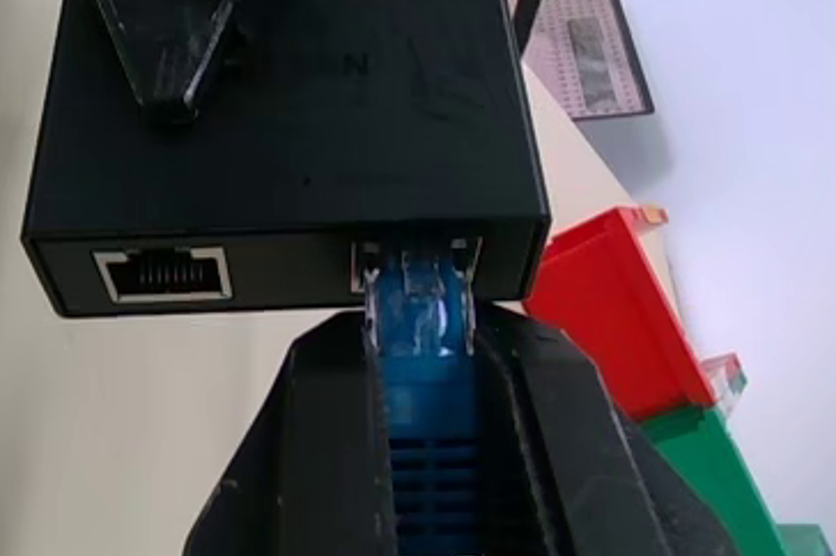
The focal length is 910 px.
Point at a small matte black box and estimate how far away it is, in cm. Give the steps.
Location: (370, 122)
Endpoints: (40, 137), (529, 117)
Apparent size = sqrt((529 - 40)**2 + (137 - 117)**2) = 489 px
Real size ~ 5.4 cm
Distance from the camera = focal length * real size / apparent size = 910 * 5.4 / 489 = 10.0 cm
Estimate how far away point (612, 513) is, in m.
0.064
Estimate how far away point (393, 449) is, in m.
0.083
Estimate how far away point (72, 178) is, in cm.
9.5
